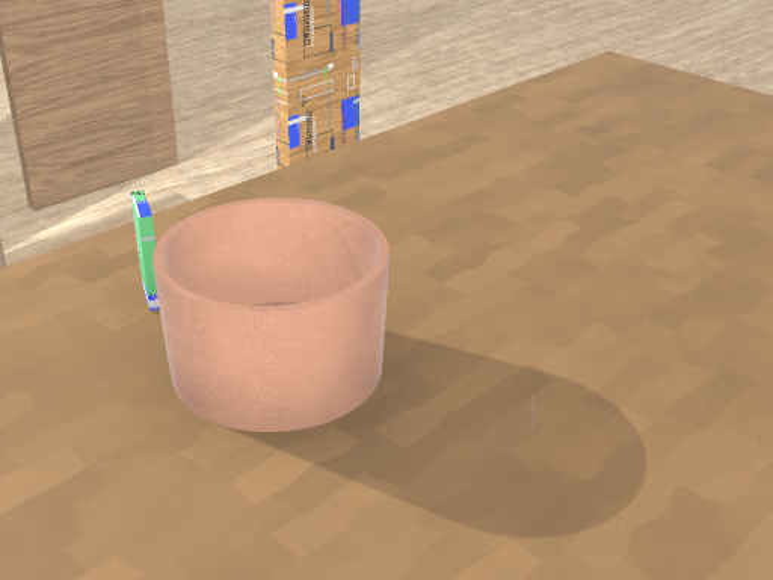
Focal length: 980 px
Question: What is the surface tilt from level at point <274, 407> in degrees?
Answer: 88

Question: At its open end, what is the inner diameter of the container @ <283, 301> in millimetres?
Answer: 99

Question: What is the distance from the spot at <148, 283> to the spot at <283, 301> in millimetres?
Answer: 71

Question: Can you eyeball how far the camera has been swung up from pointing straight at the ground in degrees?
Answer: 59

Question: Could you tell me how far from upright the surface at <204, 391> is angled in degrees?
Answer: 2

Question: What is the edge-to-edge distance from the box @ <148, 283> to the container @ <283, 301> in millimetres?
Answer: 29

